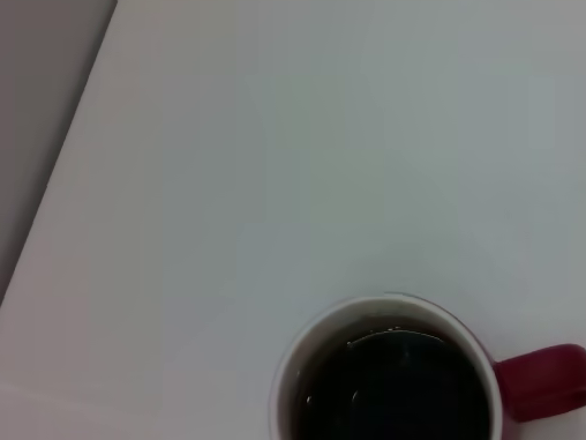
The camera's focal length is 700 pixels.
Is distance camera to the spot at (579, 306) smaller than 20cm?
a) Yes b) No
b)
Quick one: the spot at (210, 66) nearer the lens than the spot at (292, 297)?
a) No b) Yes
a)
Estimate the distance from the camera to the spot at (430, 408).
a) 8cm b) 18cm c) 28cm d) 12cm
c)
